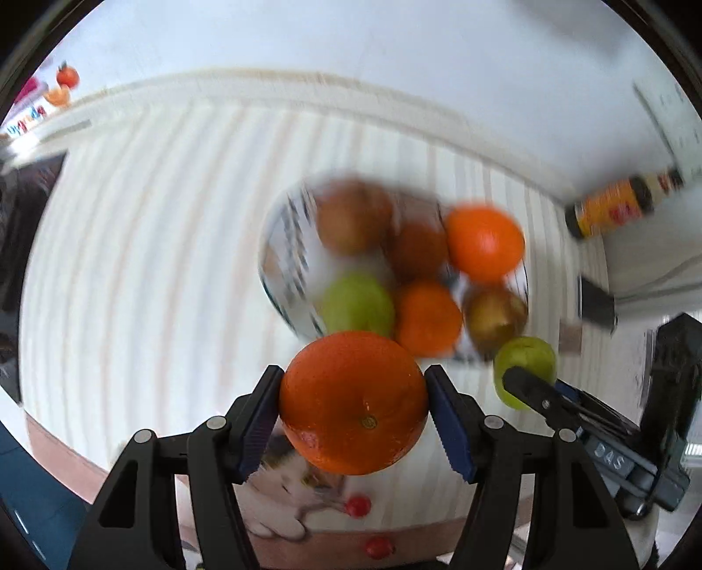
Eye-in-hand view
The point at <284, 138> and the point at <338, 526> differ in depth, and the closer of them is the point at <338, 526>.
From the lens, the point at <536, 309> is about 297 mm away.
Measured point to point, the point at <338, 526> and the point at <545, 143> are 532 mm apart.
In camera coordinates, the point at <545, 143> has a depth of 249 mm.
